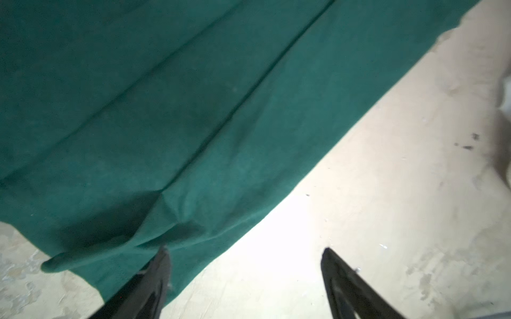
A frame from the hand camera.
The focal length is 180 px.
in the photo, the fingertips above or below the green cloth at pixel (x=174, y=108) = below
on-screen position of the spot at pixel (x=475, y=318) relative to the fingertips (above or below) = below
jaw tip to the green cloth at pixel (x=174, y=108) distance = 0.121 meters
